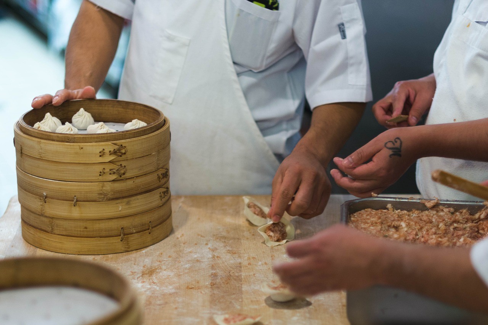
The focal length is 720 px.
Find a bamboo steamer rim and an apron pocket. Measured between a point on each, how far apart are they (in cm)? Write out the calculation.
Bamboo steamer rim: pixel (97, 114), depth: about 140.0 cm
Apron pocket: pixel (169, 66), depth: about 153.3 cm
Difference across the image: about 16.7 cm
Depth difference = 153.3 - 140.0 = 13.3 cm
Distance = sqrt(difference across the image^2 + depth difference^2) = sqrt(16.7^2 + 13.3^2) = 21.3 cm
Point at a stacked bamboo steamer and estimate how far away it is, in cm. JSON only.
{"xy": [94, 180], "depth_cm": 121.8}
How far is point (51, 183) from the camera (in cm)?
122.4
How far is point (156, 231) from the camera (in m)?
1.310
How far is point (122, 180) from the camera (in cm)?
123.7
